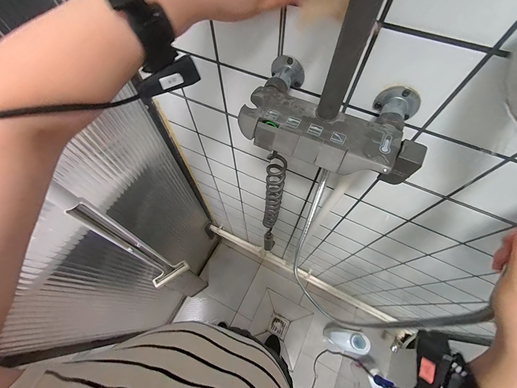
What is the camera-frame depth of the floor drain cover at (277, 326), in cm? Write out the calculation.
Opposite edges: (282, 316), (274, 335)
True span across the line of sight ≈ 11.1 cm
Span in pixels = sqrt((282 - 274)^2 + (335 - 316)^2) = 21 px
Focal length ≈ 220 px
Distance from the camera = focal length * true span / span in pixels = 220 * 11.1 / 21 = 116.3 cm
